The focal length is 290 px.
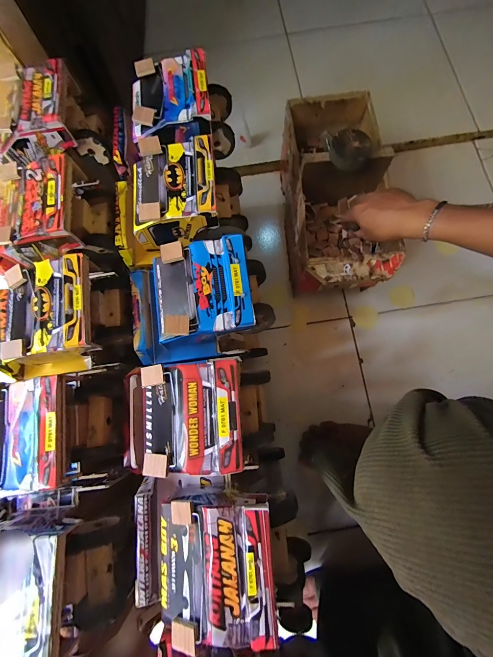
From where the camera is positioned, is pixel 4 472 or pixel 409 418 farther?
pixel 4 472

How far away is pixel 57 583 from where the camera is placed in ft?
0.785

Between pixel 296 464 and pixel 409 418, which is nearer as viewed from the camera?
pixel 409 418

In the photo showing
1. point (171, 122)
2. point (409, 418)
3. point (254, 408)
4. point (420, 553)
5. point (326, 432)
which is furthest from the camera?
point (326, 432)

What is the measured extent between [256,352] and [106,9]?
74.5 cm

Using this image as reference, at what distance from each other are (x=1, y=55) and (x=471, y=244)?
0.690 m

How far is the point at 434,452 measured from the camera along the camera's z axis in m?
0.165

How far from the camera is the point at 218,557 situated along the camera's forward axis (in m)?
0.244

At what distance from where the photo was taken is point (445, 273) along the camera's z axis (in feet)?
2.064

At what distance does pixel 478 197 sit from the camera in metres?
0.678

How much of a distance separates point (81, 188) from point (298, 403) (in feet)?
1.760

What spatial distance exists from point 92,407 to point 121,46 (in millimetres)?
771

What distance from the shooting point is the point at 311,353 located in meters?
0.610

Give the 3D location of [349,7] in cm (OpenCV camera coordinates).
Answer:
(31.2, -97.4, 87.0)

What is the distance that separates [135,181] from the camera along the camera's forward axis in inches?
14.00

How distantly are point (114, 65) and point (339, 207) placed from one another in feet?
1.790

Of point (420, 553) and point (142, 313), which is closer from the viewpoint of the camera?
point (420, 553)

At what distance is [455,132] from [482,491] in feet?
2.918

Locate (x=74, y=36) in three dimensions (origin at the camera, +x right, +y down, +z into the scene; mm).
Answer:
(-293, -498, 490)

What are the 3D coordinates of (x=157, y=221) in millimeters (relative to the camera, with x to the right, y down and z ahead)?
(-100, -121, 323)

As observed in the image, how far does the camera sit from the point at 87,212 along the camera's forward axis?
0.374m

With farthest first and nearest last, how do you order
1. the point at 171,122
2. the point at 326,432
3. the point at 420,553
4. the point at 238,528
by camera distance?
the point at 326,432, the point at 171,122, the point at 238,528, the point at 420,553

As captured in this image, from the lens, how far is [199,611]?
0.240 meters
